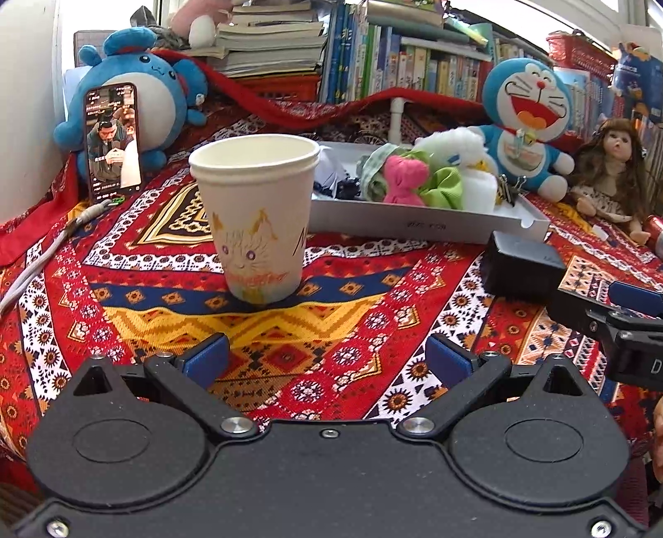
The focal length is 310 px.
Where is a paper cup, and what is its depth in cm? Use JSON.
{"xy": [255, 215], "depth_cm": 15.8}
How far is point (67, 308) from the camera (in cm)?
16.7
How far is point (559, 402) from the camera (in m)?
0.055
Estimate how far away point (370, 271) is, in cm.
23.4
